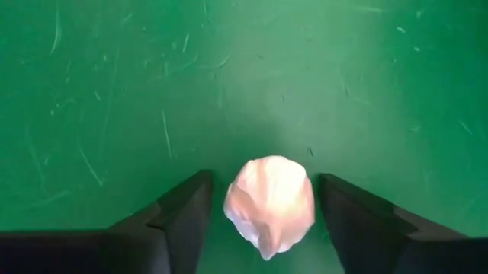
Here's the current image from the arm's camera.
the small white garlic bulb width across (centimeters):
3
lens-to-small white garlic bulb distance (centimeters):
8
